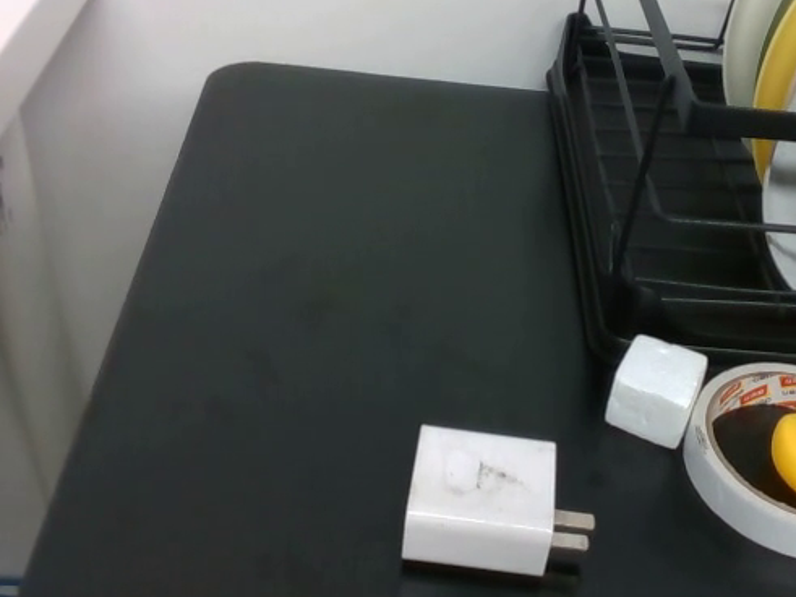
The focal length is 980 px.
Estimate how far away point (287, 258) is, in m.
0.506
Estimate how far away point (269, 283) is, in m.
0.487
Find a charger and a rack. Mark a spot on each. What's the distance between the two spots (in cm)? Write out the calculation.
Charger: at (480, 502), depth ≈ 35.1 cm
Rack: at (650, 270), depth ≈ 52.2 cm
Difference in the image plane ≈ 12.8 cm
Depth difference = 52.2 − 35.1 = 17.1 cm
Straight-line distance = √(difference in the image plane² + depth difference²) = √(12.8² + 17.1²) = 21.4 cm
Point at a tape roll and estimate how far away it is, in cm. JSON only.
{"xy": [780, 526], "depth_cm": 38.2}
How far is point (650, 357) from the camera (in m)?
0.426
